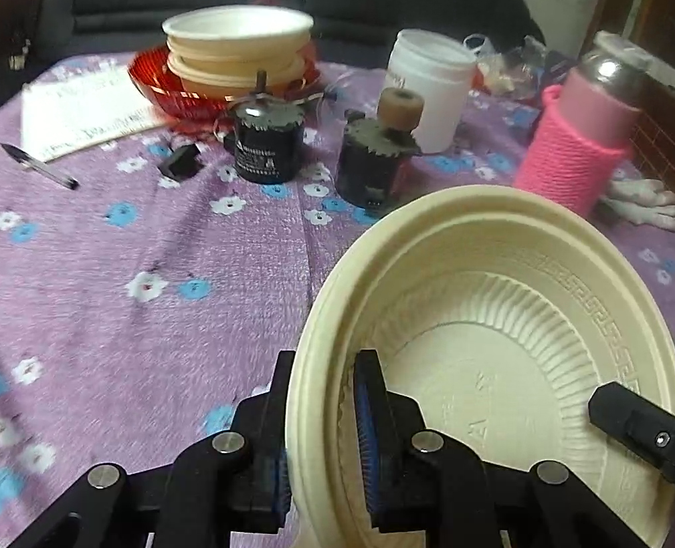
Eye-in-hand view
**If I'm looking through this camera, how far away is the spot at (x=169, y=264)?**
25.5 cm

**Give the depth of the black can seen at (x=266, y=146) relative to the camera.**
30.3 cm

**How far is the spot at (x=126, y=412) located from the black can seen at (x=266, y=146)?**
21.4 cm

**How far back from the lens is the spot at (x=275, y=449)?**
8.0 cm

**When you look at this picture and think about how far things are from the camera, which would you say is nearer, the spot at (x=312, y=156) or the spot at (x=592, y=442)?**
the spot at (x=592, y=442)

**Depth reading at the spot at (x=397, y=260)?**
11.3 cm

